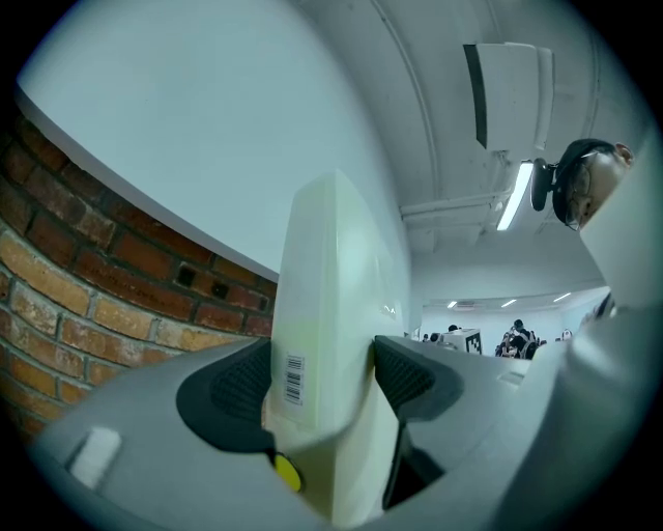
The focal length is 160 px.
<question>does the spot at <263, 203> sit closer to the lens than the spot at <213, 187> does
Write 1 for yes and 0 for no.</question>
<answer>0</answer>
<question>what is distance of the spot at <260, 196> to the camera
A rough figure will do. Say it as you would aloud.</question>
<answer>twenty-four centimetres</answer>
<question>Please report the distance between the lens and the spot at <384, 142>. A rough figure will do. Say it as you would aloud.</question>
<answer>one hundred thirty-six centimetres</answer>
<question>The spot at <439, 137> nearer to the lens than the spot at <344, 326>? Write 1 for yes and 0 for no.</question>
<answer>0</answer>
<question>How far away does the spot at <246, 166> sit from the point where this was shot? A rough figure will do. Say it as you would aloud.</question>
<answer>twenty-one centimetres</answer>
<question>Tell me the distance between the spot at <263, 203> and the spot at <439, 137>. A rough figure will do. Say it as you would aloud.</question>
<answer>one hundred ninety-two centimetres</answer>
<question>The spot at <260, 196> and the spot at <344, 326>: distance? A rough figure will do. Say it as you would aloud.</question>
<answer>twenty-five centimetres</answer>
